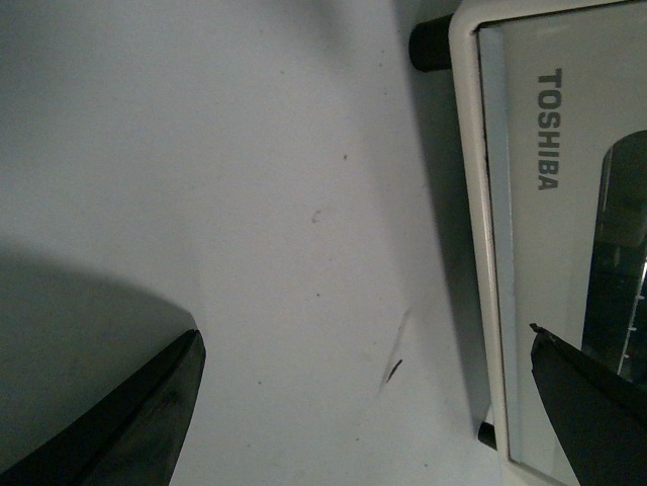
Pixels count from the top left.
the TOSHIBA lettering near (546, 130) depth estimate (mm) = 122
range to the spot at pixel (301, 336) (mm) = 129
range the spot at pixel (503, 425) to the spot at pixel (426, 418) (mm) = 60
